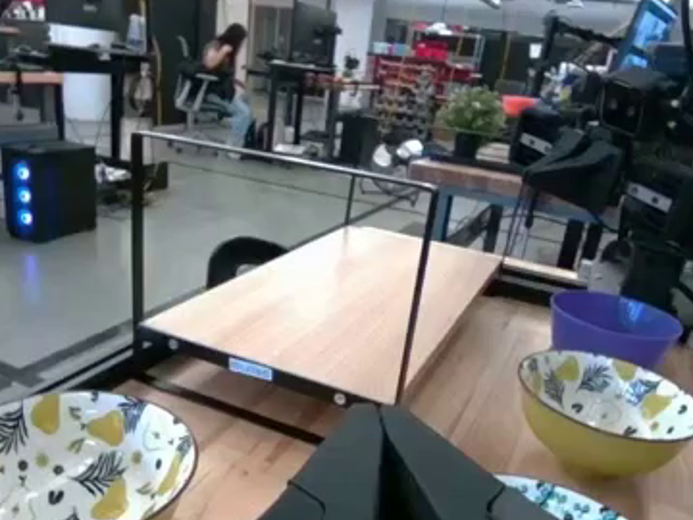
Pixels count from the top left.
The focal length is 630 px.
Prompt: How much is the width of the green plant seen at (472, 114) (feet)?
Response: 0.6

Prompt: Let me know the depth of the green plant seen at (472, 114). Report lengths in feet.
Response: 6.2

